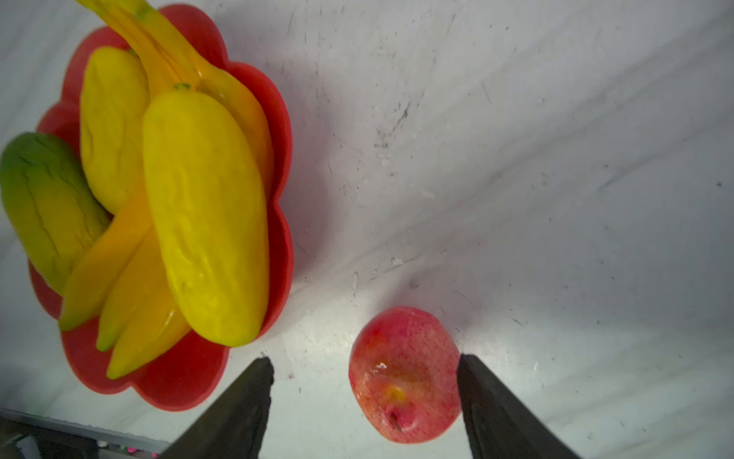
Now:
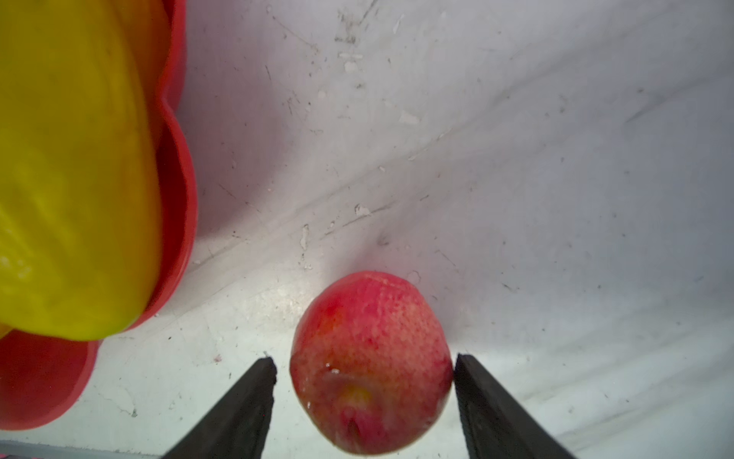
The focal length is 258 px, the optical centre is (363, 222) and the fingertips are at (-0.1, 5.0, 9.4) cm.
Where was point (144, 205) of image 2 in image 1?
[264, 266]
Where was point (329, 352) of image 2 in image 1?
[375, 360]
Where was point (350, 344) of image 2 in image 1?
[389, 355]
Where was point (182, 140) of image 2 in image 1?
[286, 224]
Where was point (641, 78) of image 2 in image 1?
[605, 157]
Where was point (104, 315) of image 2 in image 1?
[244, 331]
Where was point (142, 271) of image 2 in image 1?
[262, 306]
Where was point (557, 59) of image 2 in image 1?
[536, 148]
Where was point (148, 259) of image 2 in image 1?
[265, 298]
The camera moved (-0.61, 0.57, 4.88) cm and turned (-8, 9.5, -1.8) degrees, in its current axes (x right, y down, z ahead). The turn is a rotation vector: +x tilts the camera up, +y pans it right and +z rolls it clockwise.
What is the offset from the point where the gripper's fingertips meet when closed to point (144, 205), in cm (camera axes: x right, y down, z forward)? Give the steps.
Same point in image 1: (264, 266)
Lens distortion: small
Corrected for the turn = (264, 266) rotated by (8, -9.5, 1.8) degrees = (212, 228)
Shift in x = 212 - 144 = 68 px
Pixels from centre = 212 - 363 = -151 px
Depth = (focal length × move right - pixels from centre × move ahead) / shift = (258 × (-0.61) - (-151) × 4.88) / 68 = (-157.38 - (-736.88)) / 68 = 579.5 / 68 = 8.5 cm
Right of the camera = (x - centre x) × depth / focal length = (144 - 363) × 8.5 / 258 = -7.2 cm
Down from the camera = (y - centre y) × depth / focal length = (205 - 222) × 8.5 / 258 = -0.6 cm
From the fingertips = (right, down, depth) - fingertips = (-7.2, -0.6, 8.5) - (-0.1, 5.0, 9.4) = (-7.1, -5.6, -0.9) cm
If I closed now, would that point be between the fingertips? no
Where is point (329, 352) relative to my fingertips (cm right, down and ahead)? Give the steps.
Same point in image 1: (375, 360)
Lens distortion: small, but non-square pixels can throw off triangulation
Estimated depth ≈ 8.3 cm
Right of the camera ≈ -1.1 cm
Down from the camera ≈ 3.9 cm
From the fingertips = (right, down, depth) - fingertips = (-1.1, 3.9, 8.3) - (-0.1, 5.0, 9.4) = (-1.0, -1.1, -1.1) cm
If I closed now, would that point be between the fingertips? maybe
